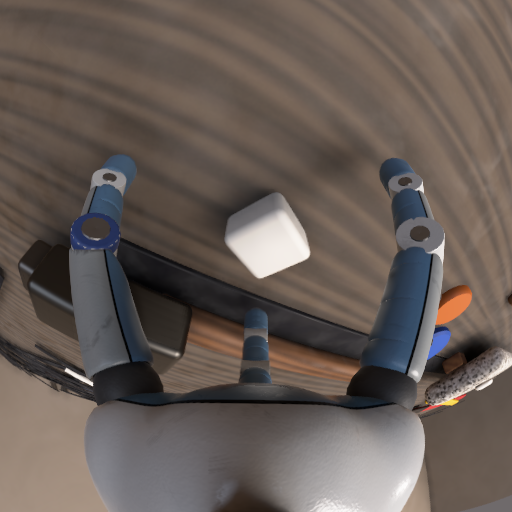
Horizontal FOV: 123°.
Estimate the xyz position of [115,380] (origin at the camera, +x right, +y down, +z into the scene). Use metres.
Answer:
(-0.032, 0.028, 0.043)

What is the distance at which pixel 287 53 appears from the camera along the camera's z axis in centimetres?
8.8

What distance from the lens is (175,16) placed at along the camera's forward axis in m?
0.072

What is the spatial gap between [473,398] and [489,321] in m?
2.268

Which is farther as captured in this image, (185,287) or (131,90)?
(185,287)

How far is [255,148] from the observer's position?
124 millimetres

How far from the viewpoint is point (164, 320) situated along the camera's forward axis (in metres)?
0.161

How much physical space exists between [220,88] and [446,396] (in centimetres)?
56.2

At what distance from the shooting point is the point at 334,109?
0.107 meters

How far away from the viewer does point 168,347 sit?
14.9 cm

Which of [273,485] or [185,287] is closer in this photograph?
[273,485]

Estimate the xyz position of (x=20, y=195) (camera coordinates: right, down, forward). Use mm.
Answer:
(-208, -54, 133)

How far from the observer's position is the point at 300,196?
0.472ft

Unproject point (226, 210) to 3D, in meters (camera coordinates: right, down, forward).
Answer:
(-0.019, -0.029, 0.151)

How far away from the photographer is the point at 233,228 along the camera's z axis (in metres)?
0.135

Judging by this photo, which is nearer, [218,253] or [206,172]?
[206,172]

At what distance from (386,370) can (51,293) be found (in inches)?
7.16

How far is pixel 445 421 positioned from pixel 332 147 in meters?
2.798

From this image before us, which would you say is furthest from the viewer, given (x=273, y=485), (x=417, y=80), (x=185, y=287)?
(x=185, y=287)

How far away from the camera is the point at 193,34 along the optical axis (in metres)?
0.080

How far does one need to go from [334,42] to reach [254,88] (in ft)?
0.164

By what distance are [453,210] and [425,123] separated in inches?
3.13

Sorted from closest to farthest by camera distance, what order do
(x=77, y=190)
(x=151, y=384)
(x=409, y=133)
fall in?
(x=151, y=384), (x=409, y=133), (x=77, y=190)
